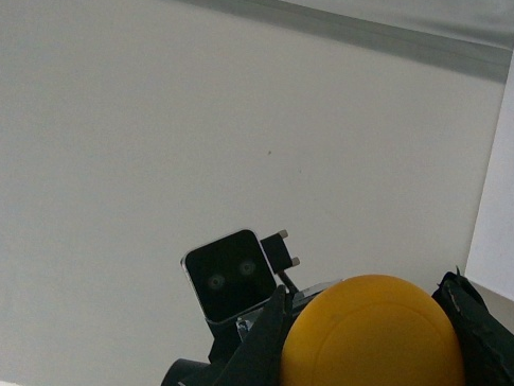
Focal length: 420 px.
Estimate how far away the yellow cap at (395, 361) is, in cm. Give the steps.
Actual size ≈ 3.4 cm
Opposite edges: (282, 361), (461, 361)
Apparent size = 461 - 282 = 179 px
Depth = focal length · actual size / apparent size = 420 · 3.4 / 179 = 8.0 cm
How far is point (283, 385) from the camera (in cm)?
7.6
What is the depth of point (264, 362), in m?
0.073
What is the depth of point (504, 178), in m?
0.729
